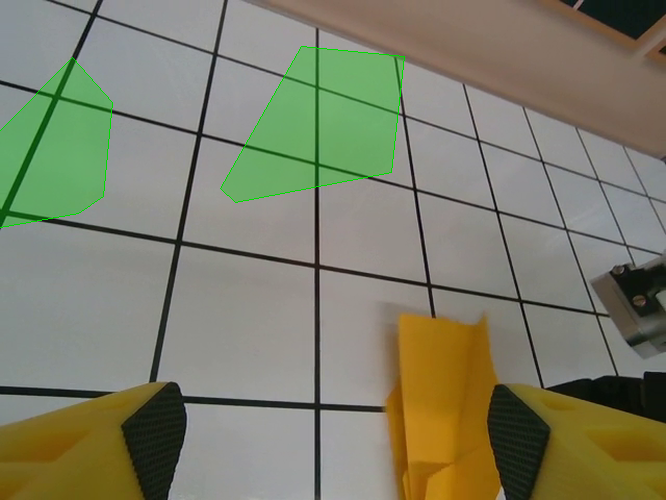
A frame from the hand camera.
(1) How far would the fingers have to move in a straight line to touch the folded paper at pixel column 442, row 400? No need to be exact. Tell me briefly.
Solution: Distance is 9 inches.
